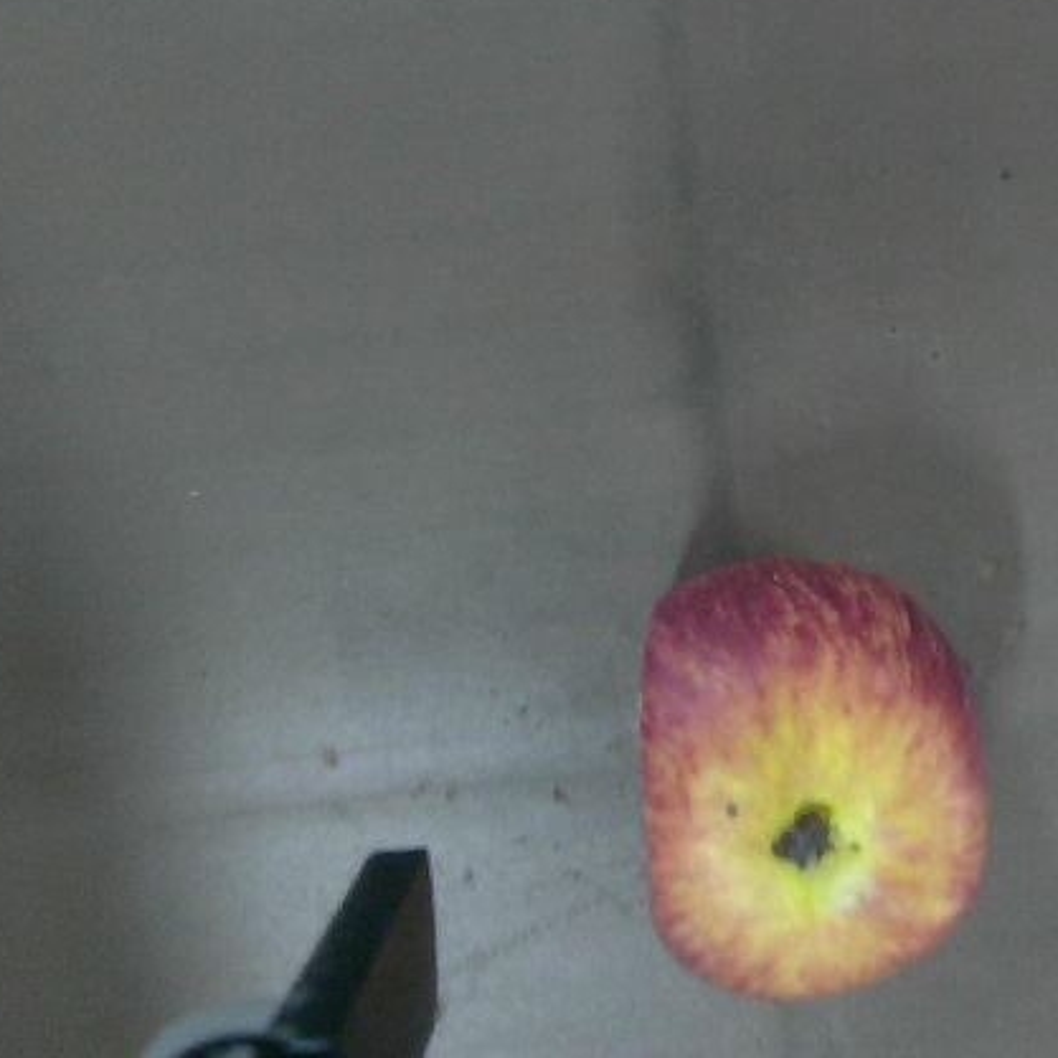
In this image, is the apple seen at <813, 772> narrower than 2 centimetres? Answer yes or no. no
